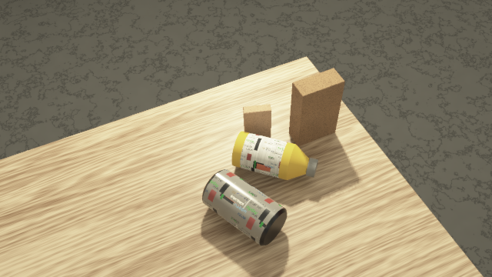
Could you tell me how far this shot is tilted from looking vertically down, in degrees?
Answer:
38
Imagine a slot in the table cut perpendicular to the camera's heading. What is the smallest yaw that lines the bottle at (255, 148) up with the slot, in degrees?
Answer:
19
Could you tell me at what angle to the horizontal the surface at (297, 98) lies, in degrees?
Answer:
90
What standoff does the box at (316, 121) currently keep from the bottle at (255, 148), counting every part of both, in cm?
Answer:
3
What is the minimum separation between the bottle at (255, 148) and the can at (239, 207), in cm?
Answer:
2
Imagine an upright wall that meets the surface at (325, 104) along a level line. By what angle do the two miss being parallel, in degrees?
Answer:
0
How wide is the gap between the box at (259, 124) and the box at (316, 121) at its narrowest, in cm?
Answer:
3
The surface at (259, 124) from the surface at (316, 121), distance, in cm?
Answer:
10
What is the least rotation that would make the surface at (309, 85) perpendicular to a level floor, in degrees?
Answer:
90
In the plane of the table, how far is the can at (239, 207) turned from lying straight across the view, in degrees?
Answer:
39
